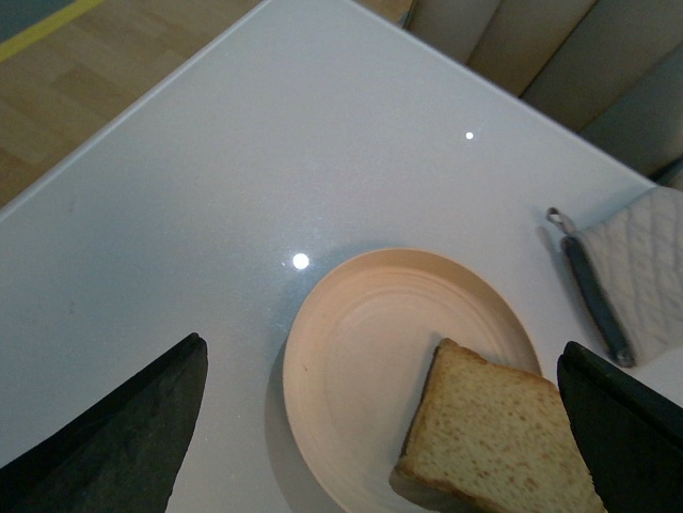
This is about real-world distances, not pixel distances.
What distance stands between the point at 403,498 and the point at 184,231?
0.895 feet

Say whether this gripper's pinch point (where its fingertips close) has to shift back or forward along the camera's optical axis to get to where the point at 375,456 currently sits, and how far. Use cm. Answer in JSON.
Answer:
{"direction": "forward", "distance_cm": 20.7}

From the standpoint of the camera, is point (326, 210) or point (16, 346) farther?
point (326, 210)

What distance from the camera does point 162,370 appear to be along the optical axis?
0.083m

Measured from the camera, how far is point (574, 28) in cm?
64.5

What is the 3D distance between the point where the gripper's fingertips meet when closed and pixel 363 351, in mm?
255

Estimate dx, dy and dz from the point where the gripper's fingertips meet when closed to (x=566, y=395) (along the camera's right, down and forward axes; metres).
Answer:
(0.042, 0.009, -0.005)

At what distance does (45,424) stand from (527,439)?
0.333 meters

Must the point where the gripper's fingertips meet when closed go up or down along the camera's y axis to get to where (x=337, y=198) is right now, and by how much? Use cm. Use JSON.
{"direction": "up", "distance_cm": 8.5}

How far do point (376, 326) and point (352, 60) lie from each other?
34.9 cm

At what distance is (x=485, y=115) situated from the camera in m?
0.547

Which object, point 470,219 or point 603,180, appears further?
point 603,180

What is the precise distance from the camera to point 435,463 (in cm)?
29.2

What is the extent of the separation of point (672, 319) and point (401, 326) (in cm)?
28.5

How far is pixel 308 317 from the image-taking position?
0.335 m

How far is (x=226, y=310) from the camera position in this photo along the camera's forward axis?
344 millimetres

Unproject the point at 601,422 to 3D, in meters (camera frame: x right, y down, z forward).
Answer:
(0.052, 0.032, 0.084)

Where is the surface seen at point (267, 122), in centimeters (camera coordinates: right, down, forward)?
(-7.8, -14.7, 44.7)

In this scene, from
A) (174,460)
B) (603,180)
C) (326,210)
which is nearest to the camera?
(174,460)

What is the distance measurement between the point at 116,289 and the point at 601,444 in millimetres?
336

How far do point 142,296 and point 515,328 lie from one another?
31.2 cm

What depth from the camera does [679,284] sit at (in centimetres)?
45.3

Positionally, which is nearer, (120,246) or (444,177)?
(120,246)

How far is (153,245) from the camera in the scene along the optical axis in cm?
35.4

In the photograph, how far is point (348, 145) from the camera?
46.1 cm

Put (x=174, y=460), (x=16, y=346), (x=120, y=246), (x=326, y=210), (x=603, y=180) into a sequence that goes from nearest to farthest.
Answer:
(x=174, y=460) < (x=16, y=346) < (x=120, y=246) < (x=326, y=210) < (x=603, y=180)

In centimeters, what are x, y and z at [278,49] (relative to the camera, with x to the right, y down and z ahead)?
(-7.5, -25.2, 50.3)
